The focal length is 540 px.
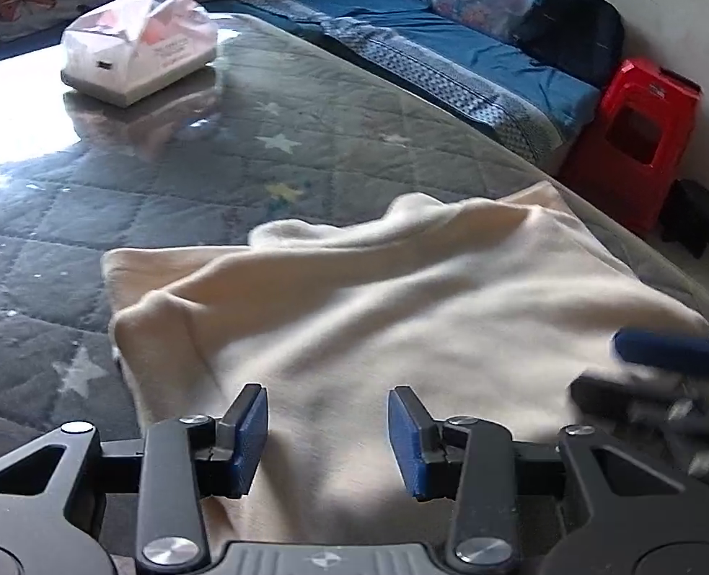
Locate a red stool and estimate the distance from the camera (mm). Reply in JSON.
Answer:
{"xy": [636, 136], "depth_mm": 1570}

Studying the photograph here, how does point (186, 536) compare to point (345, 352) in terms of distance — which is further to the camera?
point (345, 352)

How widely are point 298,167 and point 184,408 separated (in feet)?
0.67

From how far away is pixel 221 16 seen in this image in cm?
54.6

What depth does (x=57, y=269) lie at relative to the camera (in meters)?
0.24

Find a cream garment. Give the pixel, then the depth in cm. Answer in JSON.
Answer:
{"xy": [398, 309], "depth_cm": 22.1}

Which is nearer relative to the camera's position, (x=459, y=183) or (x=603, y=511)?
(x=603, y=511)

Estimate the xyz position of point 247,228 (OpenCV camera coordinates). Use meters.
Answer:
(-0.058, -0.032, 0.288)

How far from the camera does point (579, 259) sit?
27.3 centimetres

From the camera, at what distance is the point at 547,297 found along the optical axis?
0.24 meters

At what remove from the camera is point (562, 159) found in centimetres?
162.8

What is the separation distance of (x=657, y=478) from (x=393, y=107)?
1.324 feet

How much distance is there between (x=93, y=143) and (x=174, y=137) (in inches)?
2.27

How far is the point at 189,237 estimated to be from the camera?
0.27m

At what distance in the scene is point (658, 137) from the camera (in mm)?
1518

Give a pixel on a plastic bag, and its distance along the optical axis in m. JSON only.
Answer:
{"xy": [142, 50], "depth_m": 0.355}

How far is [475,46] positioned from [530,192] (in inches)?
59.93

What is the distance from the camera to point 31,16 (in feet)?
4.16

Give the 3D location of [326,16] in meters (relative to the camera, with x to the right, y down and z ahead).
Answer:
(-0.087, -0.906, 1.632)
